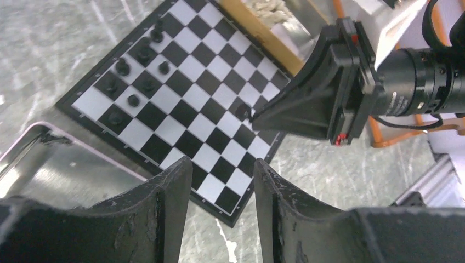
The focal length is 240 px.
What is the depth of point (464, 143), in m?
0.605
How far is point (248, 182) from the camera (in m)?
0.369
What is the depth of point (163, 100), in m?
0.331
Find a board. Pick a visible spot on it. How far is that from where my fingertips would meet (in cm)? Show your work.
Where the fingertips would meet: pixel (222, 160), depth ≈ 14.9 cm
Board: pixel (156, 99), depth ≈ 32.7 cm
Forward = object depth − fingertip depth = 32.7 − 14.9 = 17.8 cm
Right of the fingertips ≈ -9.9 cm
Down from the fingertips ≈ -6.3 cm
Straight-line distance = √(forward² + right² + down²) = √(17.8² + (-9.9)² + (-6.3)²) = 21.3 cm
